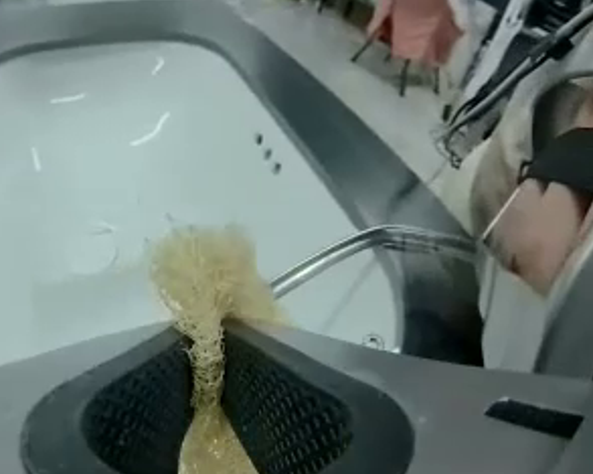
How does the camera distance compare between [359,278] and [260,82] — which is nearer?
[359,278]

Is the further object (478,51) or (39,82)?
(478,51)

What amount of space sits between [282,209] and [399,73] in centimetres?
303.9

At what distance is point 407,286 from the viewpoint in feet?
0.65

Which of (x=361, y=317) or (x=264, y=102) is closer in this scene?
(x=361, y=317)

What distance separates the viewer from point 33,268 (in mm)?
130

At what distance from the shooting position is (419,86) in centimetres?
267.8

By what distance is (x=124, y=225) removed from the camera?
6.72 inches

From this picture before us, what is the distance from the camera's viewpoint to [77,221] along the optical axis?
6.24 inches

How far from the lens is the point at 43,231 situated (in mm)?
145

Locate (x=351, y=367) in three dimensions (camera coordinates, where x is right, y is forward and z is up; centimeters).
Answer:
(1.4, 7.8, -3.2)

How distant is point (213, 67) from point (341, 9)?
13.079 feet

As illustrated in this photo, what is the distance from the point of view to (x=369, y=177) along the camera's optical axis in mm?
255

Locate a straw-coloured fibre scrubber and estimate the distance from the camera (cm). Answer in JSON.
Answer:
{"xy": [203, 284], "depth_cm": 10.0}

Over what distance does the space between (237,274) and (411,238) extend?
13.6 centimetres

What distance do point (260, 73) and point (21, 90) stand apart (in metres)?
0.27

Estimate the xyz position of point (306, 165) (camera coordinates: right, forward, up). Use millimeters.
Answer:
(10, 251, 58)

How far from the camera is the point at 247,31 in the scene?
379 millimetres
